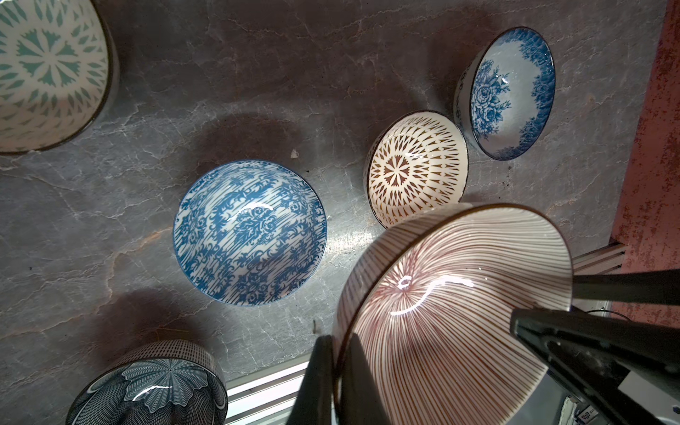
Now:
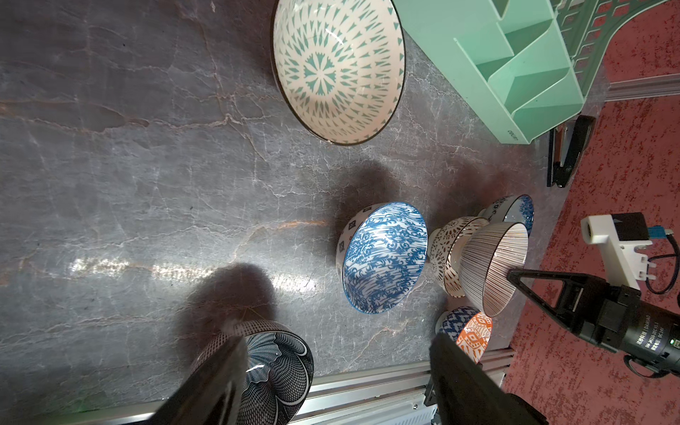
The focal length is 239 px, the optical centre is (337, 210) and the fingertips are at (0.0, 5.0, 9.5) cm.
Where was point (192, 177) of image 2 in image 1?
[7, 242]
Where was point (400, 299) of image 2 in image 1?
[311, 272]
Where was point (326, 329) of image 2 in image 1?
[272, 317]
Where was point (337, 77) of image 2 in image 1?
[75, 46]
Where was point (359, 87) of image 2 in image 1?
[101, 42]
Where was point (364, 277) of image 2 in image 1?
[275, 256]
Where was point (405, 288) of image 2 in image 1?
[315, 256]
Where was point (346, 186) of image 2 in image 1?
[198, 166]
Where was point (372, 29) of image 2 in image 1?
out of view
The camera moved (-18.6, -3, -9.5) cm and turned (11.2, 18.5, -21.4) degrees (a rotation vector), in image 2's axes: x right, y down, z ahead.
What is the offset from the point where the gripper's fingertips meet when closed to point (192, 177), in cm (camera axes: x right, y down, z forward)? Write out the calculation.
Same point in image 1: (7, 242)
Lens distortion: small
Corrected for the turn = (7, 242) rotated by (-11.2, -18.5, 21.4) degrees = (-398, 80)
Disparity in x = -398 - 192 = -590 px
Pixels from centre = -398 - 337 = -735 px
Depth = (focal length × move right - pixels from centre × move ahead) / disparity = (239 × (-18.6) - (-735) × (-9.5)) / (-590) = (-4445.4 - 6982.5) / (-590) = -11427.9 / (-590) = 19.4 cm
Right of the camera ≈ -11.8 cm
Down from the camera ≈ -2.5 cm
From the fingertips = (right, down, depth) - fingertips = (-11.8, -2.5, 19.4) - (0.0, 5.0, 9.5) = (-11.8, -7.5, 9.9) cm
Between the fingers? no
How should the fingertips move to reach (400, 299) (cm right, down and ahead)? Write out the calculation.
Same point in image 1: (311, 272)
Lens distortion: small
Corrected for the turn = (311, 272) rotated by (-11.2, -18.5, 21.4) degrees = (187, 302)
Disparity in x = 187 - 400 = -213 px
Pixels from centre = 187 - 337 = -150 px
Depth = (focal length × move right - pixels from centre × move ahead) / disparity = (239 × (-18.6) - (-150) × (-9.5)) / (-213) = (-4445.4 - 1425) / (-213) = -5870.4 / (-213) = 27.6 cm
Right of the camera ≈ 7.3 cm
Down from the camera ≈ 9.6 cm
From the fingertips = (right, down, depth) - fingertips = (7.3, 9.6, 27.6) - (0.0, 5.0, 9.5) = (7.3, 4.6, 18.1) cm
Between the fingers? no
